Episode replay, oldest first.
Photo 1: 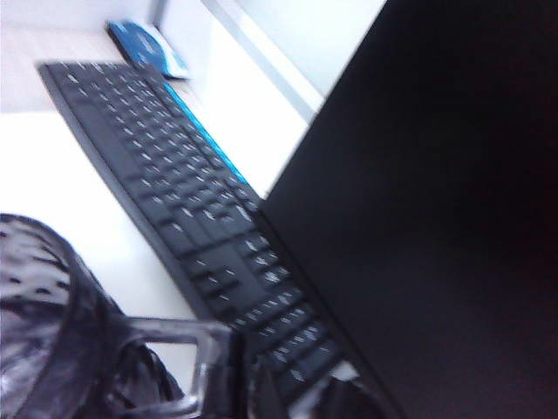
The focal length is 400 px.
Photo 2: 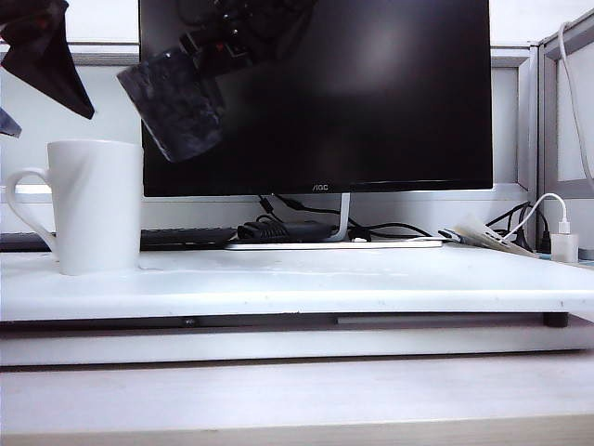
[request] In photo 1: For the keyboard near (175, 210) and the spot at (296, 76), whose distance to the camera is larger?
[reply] spot at (296, 76)
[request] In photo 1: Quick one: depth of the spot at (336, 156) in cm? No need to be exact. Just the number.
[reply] 25
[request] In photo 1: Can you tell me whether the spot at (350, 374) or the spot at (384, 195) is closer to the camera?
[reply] spot at (384, 195)
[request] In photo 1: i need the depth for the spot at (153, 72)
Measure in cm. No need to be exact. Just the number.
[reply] 52
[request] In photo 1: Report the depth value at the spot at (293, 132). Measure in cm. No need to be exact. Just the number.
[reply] 52
